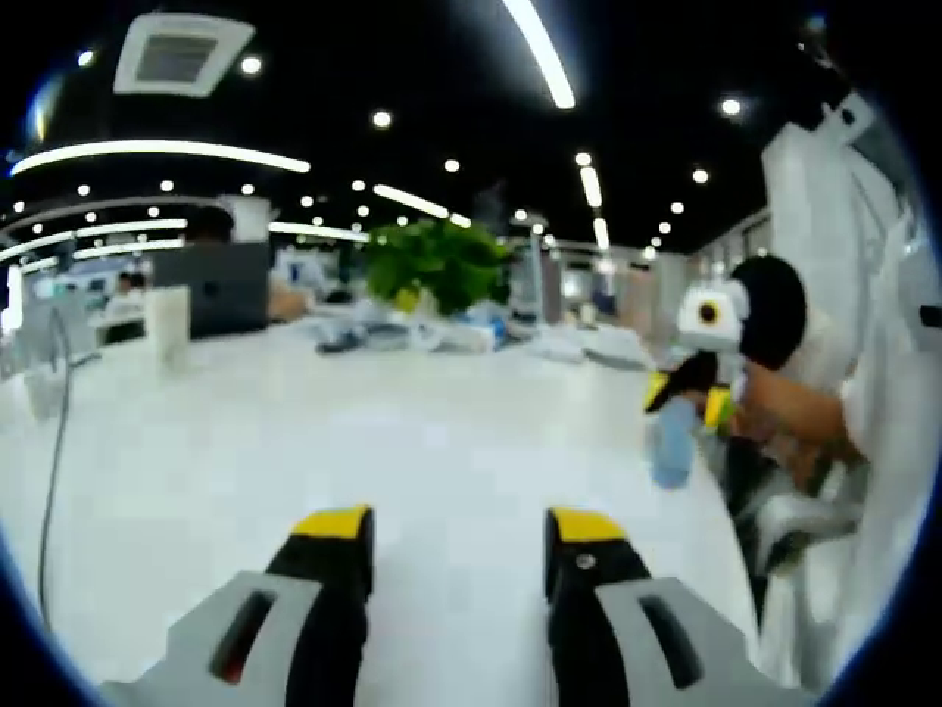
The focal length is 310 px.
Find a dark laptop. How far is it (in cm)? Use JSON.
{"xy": [224, 276], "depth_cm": 54.9}
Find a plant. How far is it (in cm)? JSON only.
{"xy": [452, 261], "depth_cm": 55.1}
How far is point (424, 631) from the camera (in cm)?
8.7
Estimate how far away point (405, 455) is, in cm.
22.0
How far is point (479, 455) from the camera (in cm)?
22.8
